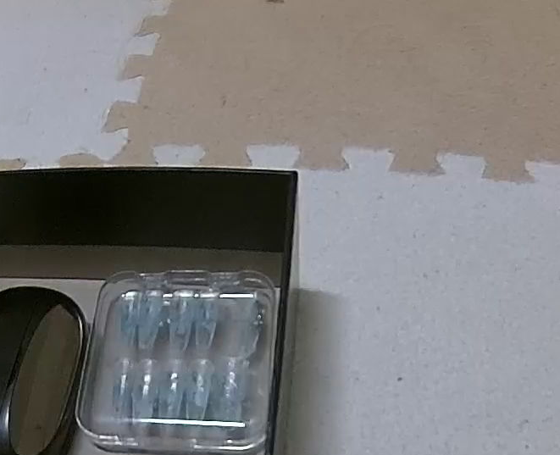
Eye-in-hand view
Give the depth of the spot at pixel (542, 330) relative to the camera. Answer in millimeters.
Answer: 252 mm
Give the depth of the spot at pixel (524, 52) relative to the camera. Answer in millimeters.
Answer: 380 mm
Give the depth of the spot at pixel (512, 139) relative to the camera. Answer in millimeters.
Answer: 326 mm
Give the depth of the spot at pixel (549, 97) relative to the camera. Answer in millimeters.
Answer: 351 mm
